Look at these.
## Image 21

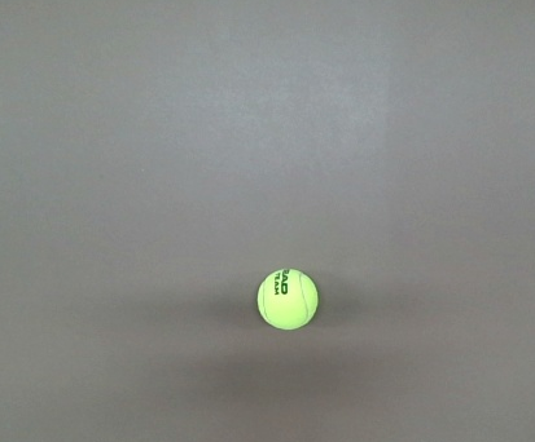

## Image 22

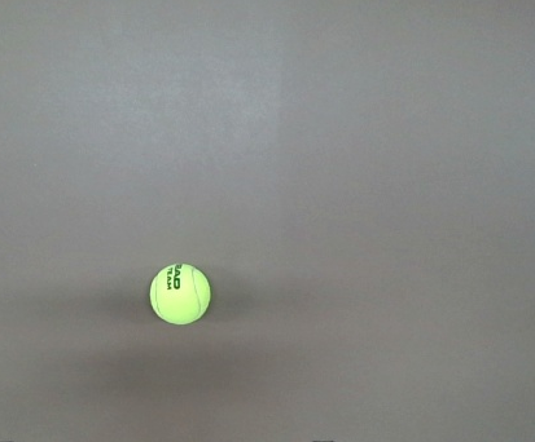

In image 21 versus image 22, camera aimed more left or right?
left
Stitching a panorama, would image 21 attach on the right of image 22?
no
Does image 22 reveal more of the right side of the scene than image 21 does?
yes
